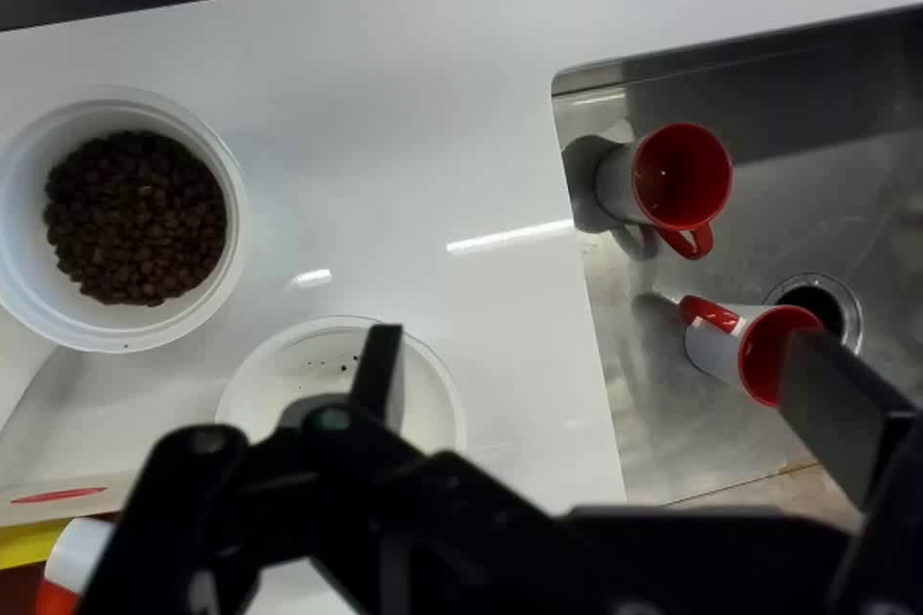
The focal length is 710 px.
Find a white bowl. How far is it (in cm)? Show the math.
Location: (94, 327)
Edges: (2, 305), (222, 142)
Size in pixels = √((222 − 2)² + (305 − 142)²) = 274 px
Physical size ≈ 16.9 cm
Distance from the camera = focal length × physical size ÷ size in pixels = 710 × 16.9 ÷ 274 = 43.8 cm
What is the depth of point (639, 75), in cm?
58.7
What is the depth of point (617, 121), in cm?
61.7
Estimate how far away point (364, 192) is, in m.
0.482
